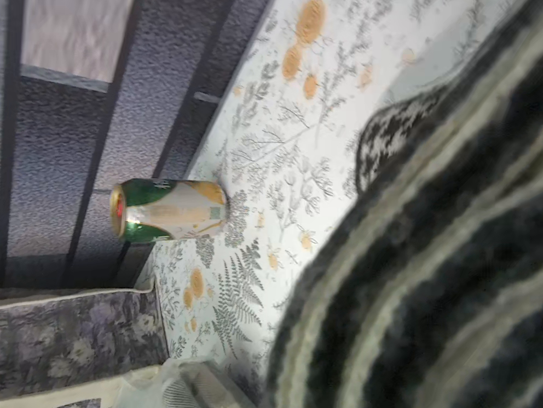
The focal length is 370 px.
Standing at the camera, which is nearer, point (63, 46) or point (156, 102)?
point (63, 46)

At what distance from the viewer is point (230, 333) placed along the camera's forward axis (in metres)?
0.464

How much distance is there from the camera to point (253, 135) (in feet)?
1.390

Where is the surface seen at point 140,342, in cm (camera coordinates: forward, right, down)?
(64.4, -20.9, 21.3)

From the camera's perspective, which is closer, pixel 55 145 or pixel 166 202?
pixel 166 202

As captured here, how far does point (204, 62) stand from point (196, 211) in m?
0.178

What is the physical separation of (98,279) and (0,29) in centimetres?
51.7

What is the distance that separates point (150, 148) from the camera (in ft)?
1.845

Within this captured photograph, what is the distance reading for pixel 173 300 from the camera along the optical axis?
61.1 centimetres

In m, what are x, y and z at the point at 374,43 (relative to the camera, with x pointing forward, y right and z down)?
(0.282, 0.082, -0.118)

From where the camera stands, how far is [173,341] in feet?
2.006

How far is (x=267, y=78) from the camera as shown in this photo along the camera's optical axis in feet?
1.316

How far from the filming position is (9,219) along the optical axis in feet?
1.926

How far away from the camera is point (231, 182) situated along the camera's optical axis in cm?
46.4

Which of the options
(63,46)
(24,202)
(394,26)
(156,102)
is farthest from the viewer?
(24,202)

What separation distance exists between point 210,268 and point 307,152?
0.767 ft

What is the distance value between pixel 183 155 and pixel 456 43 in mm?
445

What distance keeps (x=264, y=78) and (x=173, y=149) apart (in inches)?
8.89

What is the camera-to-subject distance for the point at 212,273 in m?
0.504

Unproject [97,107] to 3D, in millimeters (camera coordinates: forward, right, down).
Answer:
(485, -207, -109)

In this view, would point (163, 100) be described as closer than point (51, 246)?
Yes

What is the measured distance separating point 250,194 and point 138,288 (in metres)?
0.420

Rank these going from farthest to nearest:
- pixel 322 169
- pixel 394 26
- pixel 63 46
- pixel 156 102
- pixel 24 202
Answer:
pixel 24 202 > pixel 156 102 > pixel 63 46 > pixel 322 169 > pixel 394 26
